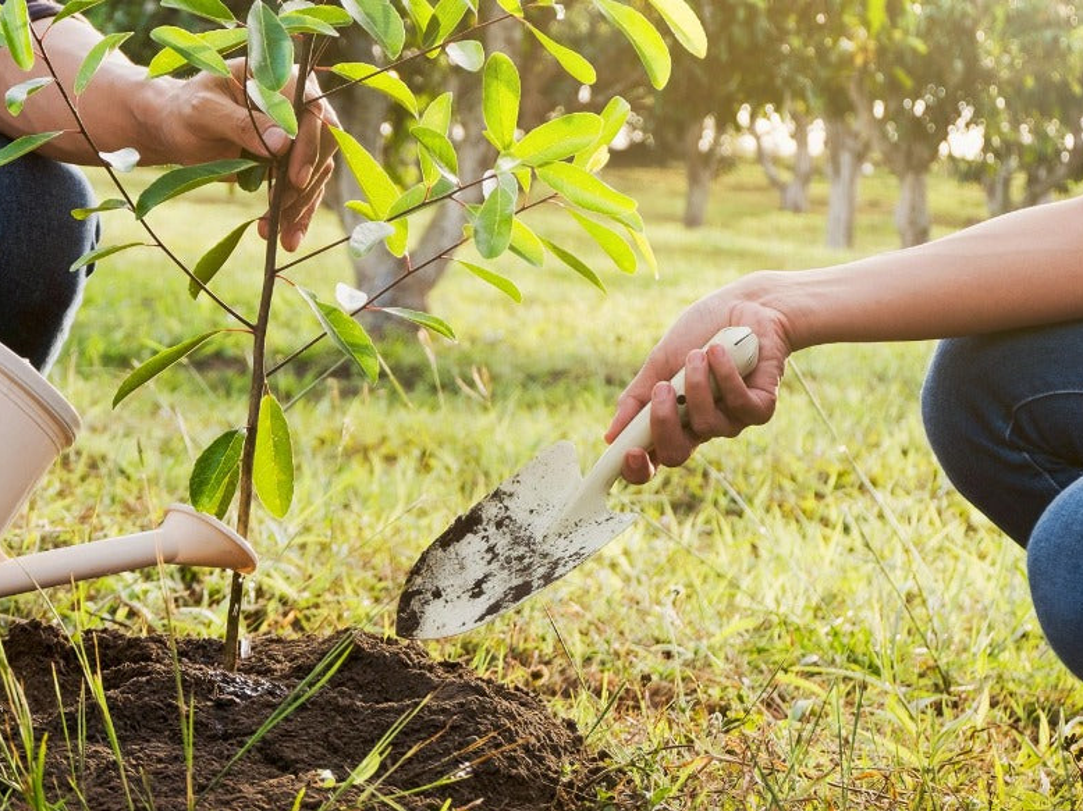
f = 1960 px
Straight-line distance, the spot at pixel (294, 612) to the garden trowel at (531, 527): 0.38 m.
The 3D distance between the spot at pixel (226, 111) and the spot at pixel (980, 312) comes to 0.54 m.
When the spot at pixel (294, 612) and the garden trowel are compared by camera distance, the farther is the spot at pixel (294, 612).
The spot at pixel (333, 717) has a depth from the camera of 1.26 m.
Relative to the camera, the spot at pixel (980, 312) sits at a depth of 1.36 m.
